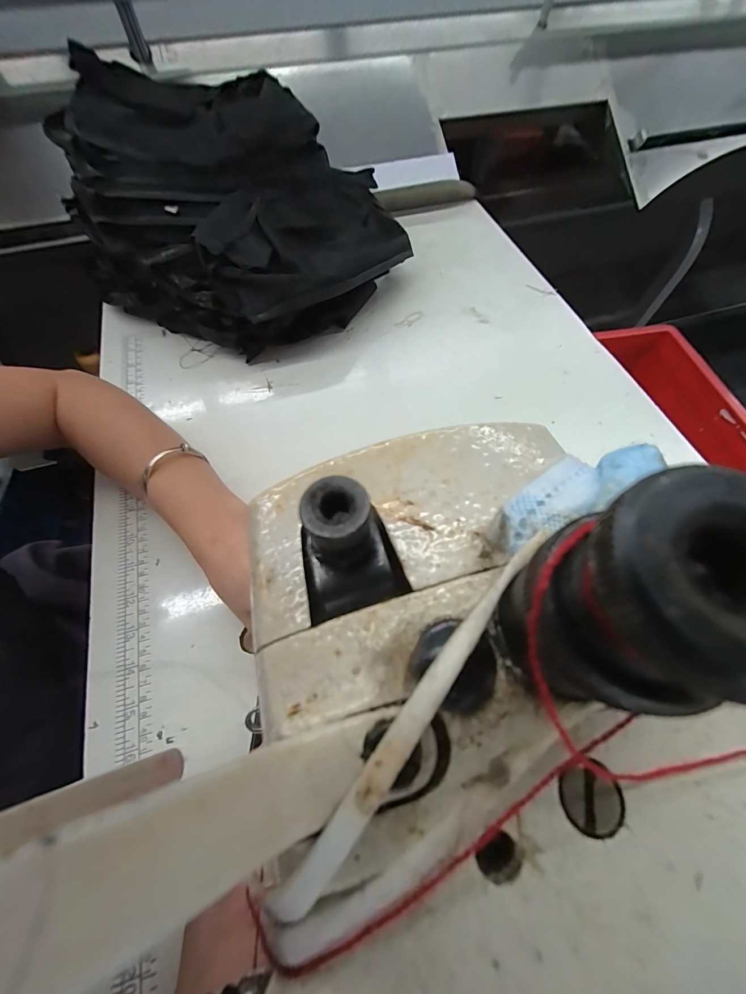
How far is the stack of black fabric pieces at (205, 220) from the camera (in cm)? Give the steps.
Opposite edges: (66, 211), (387, 211)
True size ~ 33.6 cm
Size in pixels = 387 - 66 = 321 px
Focal length ~ 360 px
Depth = focal length * true size / size in pixels = 360 * 33.6 / 321 = 37.7 cm
